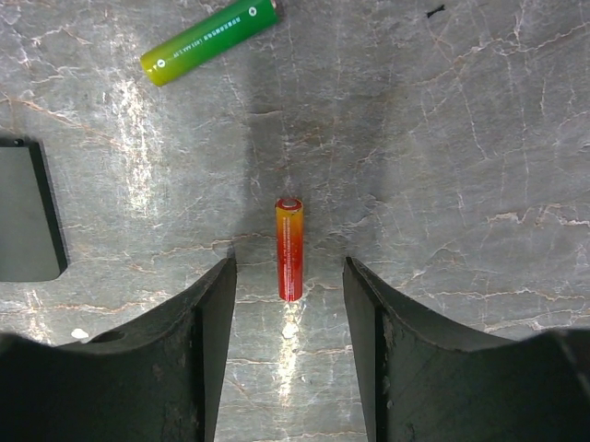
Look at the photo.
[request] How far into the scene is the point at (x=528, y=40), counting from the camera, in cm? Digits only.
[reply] 11.8
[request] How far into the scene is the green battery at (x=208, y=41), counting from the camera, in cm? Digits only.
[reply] 10.5
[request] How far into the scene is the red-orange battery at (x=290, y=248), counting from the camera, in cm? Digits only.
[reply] 14.0
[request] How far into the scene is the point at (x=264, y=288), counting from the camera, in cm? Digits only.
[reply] 15.8
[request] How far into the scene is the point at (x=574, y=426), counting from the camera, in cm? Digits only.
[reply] 3.4
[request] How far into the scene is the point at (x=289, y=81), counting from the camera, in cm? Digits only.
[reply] 12.0
